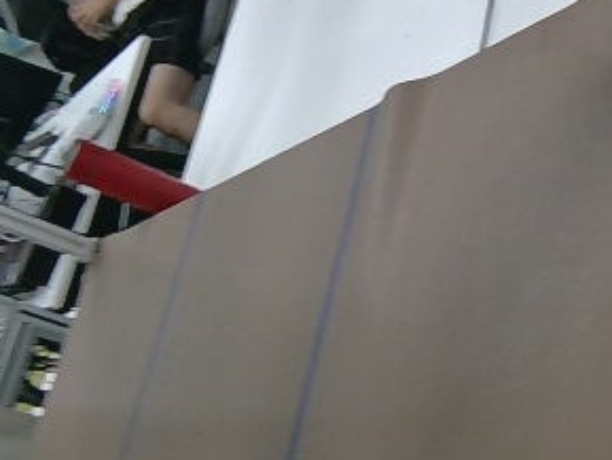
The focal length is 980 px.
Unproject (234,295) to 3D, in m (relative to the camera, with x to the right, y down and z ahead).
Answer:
(-0.074, 0.068, 1.021)

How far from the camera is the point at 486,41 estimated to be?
3.341 ft

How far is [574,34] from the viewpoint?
711 millimetres

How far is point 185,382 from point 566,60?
53.6 cm

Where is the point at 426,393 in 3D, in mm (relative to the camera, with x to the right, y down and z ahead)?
(86, 117, 693)

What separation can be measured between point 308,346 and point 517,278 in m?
0.253

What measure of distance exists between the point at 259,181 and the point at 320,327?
0.908 feet

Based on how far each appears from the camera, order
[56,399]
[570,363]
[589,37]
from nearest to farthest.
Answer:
[570,363] → [589,37] → [56,399]

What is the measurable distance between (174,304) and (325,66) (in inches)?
15.55

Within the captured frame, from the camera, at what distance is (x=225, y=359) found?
982mm

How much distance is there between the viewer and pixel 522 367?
62.1cm

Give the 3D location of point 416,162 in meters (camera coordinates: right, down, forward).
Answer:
(0.093, -0.058, 0.827)

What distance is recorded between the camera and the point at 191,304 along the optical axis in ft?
3.625

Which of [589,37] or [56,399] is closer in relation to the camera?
[589,37]

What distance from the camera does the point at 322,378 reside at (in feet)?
2.681

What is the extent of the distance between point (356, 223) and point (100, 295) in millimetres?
607

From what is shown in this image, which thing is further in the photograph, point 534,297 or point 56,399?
point 56,399

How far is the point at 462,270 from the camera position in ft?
2.340

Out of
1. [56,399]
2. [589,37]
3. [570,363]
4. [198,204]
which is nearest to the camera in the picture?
[570,363]

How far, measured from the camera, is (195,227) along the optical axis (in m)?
1.185

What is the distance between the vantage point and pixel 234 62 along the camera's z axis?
162.2 centimetres

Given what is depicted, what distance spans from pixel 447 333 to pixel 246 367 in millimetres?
290

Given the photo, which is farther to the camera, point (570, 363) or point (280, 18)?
point (280, 18)
